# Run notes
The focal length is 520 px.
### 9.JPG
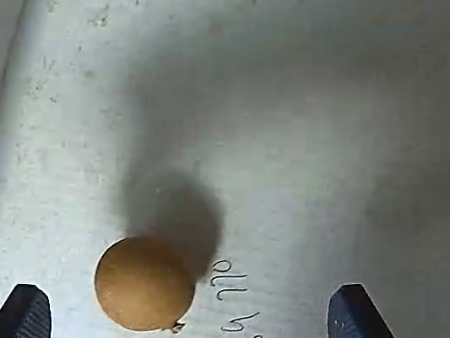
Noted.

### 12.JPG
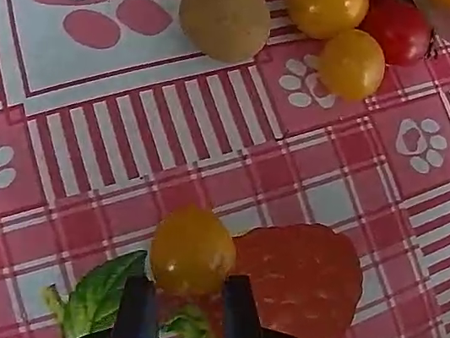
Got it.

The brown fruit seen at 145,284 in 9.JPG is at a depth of 13 centimeters.
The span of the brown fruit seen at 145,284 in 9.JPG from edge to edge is 3 centimeters.
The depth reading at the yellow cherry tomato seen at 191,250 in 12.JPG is 12 centimeters.
